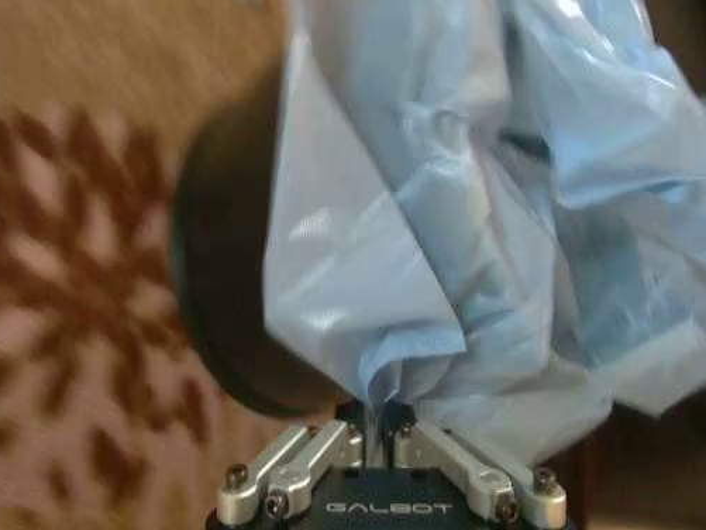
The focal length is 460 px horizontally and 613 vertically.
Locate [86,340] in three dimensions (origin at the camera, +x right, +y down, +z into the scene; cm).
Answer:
(-18.3, 3.9, 31.3)

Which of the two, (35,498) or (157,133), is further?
(157,133)

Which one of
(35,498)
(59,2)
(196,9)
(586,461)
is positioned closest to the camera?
(35,498)

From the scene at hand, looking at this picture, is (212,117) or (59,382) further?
(212,117)

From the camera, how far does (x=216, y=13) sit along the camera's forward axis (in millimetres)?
420

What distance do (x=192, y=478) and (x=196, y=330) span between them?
83 millimetres

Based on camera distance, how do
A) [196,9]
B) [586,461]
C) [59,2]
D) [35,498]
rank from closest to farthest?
[35,498], [59,2], [196,9], [586,461]

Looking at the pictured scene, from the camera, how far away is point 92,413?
0.308 m

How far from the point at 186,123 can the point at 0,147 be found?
0.130 metres

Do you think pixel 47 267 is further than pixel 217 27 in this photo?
No

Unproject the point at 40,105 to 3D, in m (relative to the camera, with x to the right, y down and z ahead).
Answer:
(-0.219, -0.084, 0.317)

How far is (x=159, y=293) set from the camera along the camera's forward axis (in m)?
0.350

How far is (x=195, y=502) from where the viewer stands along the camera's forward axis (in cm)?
34.2

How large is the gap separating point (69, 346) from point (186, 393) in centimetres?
8.4

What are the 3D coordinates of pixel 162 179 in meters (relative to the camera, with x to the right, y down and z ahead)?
(-0.152, -0.051, 0.365)

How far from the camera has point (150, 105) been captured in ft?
1.210

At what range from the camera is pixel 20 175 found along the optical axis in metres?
0.303

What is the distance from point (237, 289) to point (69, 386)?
11.9cm

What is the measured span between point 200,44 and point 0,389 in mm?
254

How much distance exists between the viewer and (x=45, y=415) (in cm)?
29.1

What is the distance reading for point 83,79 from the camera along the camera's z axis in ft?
1.110

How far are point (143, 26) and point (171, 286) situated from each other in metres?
0.164

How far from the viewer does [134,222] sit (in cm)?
34.6
